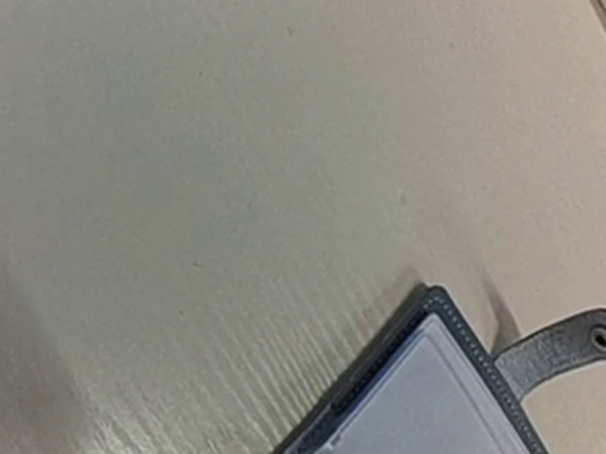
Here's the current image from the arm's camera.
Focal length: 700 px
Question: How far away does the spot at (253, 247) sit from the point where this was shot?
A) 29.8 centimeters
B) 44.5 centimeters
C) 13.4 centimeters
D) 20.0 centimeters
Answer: D

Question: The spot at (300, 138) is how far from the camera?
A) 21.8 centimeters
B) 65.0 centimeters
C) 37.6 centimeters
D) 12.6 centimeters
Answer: A

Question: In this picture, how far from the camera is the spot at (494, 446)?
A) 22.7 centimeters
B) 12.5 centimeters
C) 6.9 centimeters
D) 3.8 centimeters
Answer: A

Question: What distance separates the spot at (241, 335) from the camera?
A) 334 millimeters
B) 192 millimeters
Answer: B

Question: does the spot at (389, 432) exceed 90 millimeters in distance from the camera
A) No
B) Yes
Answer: B

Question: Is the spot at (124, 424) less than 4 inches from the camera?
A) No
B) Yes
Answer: A

